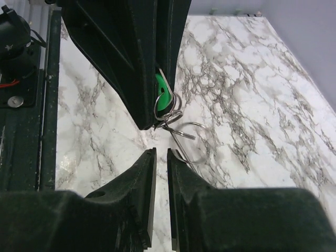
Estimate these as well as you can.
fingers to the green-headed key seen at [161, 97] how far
Approx. 0.047 m
